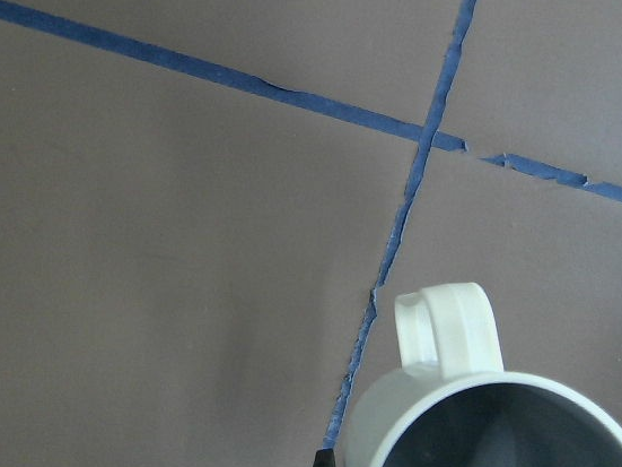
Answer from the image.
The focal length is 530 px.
From the lens, point (221, 400) is about 35.4 centimetres away.
The camera is separated from point (491, 70) by 32.9 centimetres.
Point (82, 14) lies at roughly 28.1 centimetres from the camera.
The range offset of point (46, 313) beyond point (572, 423) is 13.3 centimetres.
The range from the camera to point (588, 270) is 38.2 centimetres.
The distance between the camera and point (533, 205) comes out to 35.9 centimetres.
